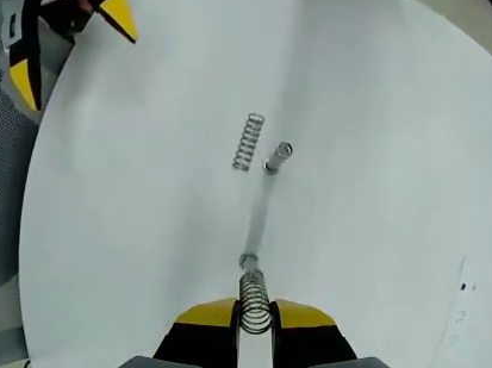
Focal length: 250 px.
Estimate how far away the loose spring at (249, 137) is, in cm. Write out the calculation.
Actual size ≈ 5.7 cm
Opposite edges: (239, 170), (257, 114)
Size in pixels = √((257 - 239)² + (170 - 114)²) = 59 px
Depth = focal length × actual size / size in pixels = 250 × 5.7 / 59 = 24.2 cm
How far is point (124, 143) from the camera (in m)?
0.22
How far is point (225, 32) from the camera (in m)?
0.24
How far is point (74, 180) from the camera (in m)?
0.21
